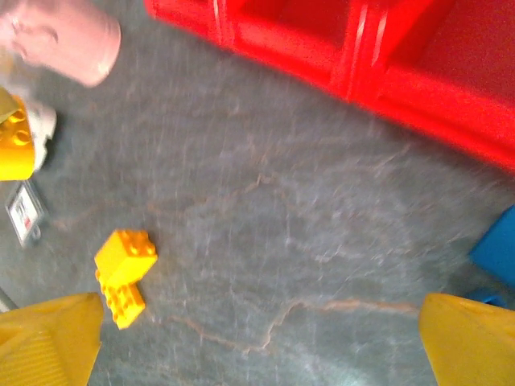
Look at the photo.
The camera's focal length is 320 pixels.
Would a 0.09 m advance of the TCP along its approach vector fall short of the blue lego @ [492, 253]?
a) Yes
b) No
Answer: b) No
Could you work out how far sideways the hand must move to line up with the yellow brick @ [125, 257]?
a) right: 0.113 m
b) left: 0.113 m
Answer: b) left: 0.113 m
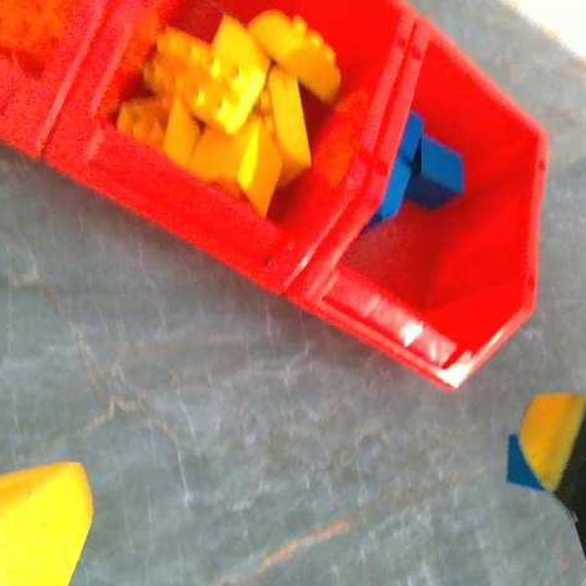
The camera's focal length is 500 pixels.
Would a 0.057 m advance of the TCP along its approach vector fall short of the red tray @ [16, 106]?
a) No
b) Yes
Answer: b) Yes
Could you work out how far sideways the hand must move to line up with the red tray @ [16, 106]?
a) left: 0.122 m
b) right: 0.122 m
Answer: a) left: 0.122 m
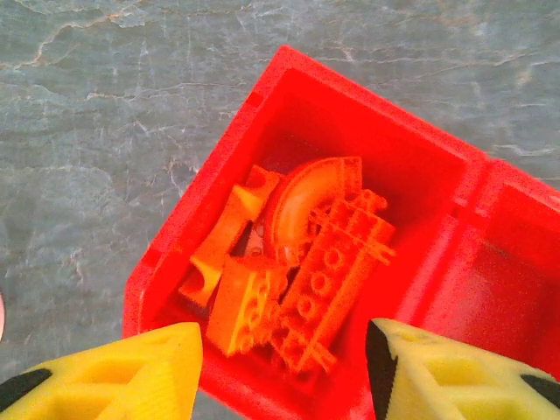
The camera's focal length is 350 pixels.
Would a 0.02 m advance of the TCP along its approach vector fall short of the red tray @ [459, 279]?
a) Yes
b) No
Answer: a) Yes
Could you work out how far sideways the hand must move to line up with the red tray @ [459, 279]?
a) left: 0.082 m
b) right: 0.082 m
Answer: b) right: 0.082 m
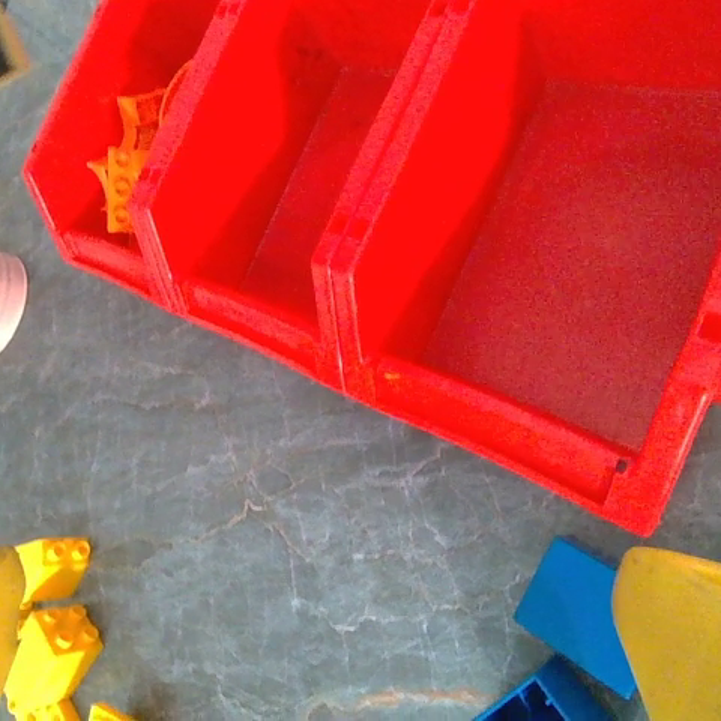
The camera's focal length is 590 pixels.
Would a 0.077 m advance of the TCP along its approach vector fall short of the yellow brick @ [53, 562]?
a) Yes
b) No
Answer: a) Yes
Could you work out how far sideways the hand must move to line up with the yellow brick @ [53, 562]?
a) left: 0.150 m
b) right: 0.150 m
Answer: a) left: 0.150 m
